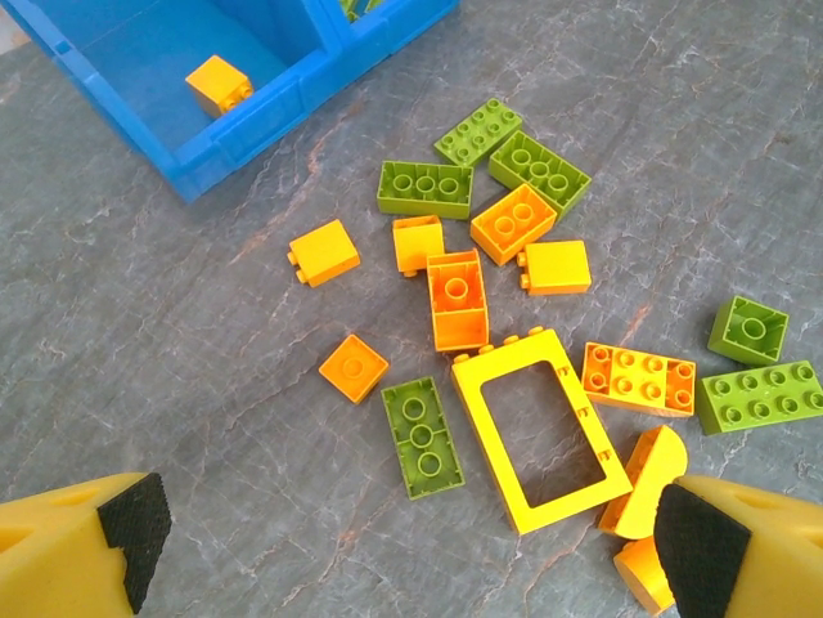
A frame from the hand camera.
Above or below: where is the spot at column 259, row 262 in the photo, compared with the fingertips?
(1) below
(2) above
2
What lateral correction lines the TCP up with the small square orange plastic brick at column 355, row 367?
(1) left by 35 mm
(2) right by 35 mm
1
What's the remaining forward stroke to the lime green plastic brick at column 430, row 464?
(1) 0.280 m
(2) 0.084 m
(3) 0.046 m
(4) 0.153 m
4
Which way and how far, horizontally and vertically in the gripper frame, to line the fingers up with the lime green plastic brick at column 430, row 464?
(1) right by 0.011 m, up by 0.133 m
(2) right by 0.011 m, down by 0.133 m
2
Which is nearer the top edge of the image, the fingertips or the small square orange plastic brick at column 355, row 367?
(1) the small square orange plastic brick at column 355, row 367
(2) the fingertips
1
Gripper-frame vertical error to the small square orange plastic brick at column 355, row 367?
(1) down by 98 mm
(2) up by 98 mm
1
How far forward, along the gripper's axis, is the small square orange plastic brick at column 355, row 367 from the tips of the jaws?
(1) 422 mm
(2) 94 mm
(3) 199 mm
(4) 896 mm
3
